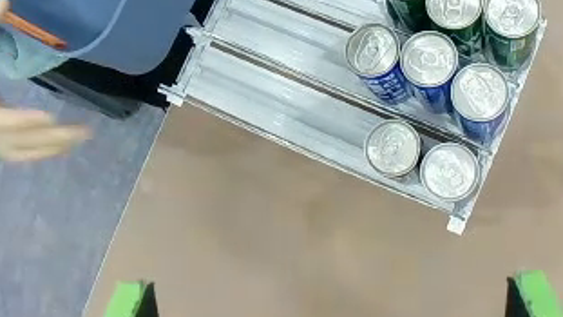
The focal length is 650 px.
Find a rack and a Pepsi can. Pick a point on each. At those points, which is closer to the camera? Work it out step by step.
Rack: at (268, 71), depth ~ 75.2 cm
Pepsi can: at (373, 46), depth ~ 58.7 cm
Depths: 58.7 < 75.2
Closer: Pepsi can
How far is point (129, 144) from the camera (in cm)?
178.7
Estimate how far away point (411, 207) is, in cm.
68.8
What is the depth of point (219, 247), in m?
0.726
